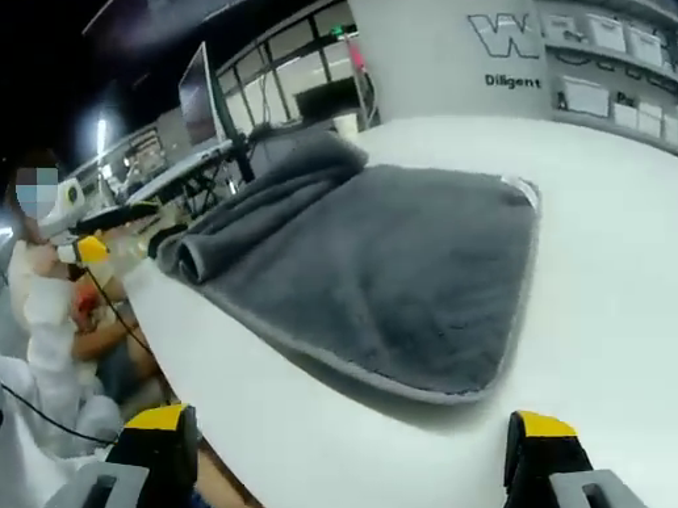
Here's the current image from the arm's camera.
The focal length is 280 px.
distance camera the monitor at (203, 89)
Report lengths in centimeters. 47.3
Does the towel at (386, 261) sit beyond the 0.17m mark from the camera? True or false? true
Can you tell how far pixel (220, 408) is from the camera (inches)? 5.9
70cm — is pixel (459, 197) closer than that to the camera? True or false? true
